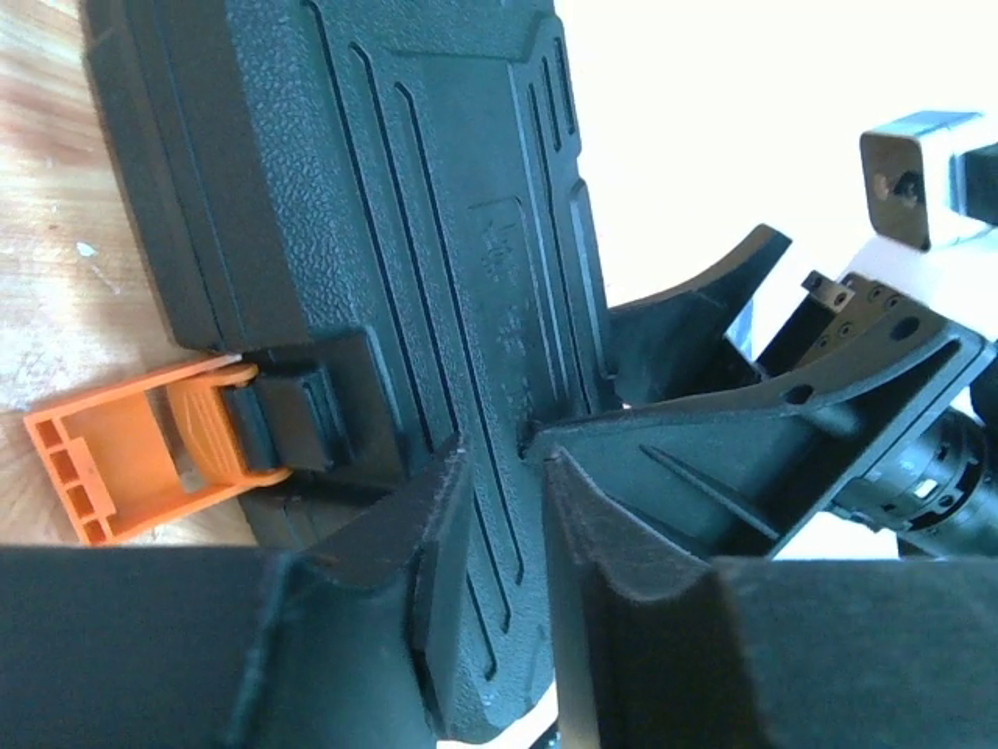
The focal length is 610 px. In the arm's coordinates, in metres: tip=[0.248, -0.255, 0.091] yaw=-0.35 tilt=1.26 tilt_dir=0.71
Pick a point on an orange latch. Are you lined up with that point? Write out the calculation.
Orange latch: pixel (102, 445)
Spot straight below the gripper: (447, 453)
Offset right in the image ≈ -0.056 m
Offset up in the image ≈ 0.000 m
Image right, in the arm's axes = (cos(yaw), sin(yaw)) = (cos(-0.35), sin(-0.35)) = (0.939, -0.343)
Image up, in the arm's axes = (-sin(yaw), cos(yaw)) = (0.343, 0.939)
Move = offset right × image right + offset up × image up = -0.056 × (0.939, -0.343) + 0.000 × (0.343, 0.939) = (-0.053, 0.019) m
Target = tip + move = (0.248, -0.255) + (-0.053, 0.019) = (0.195, -0.236) m
Distance to move = √((-0.053)² + 0.019²) = 0.056 m
Lined up (within 0.02 m)? 0.056 ≥ 0.02, so no
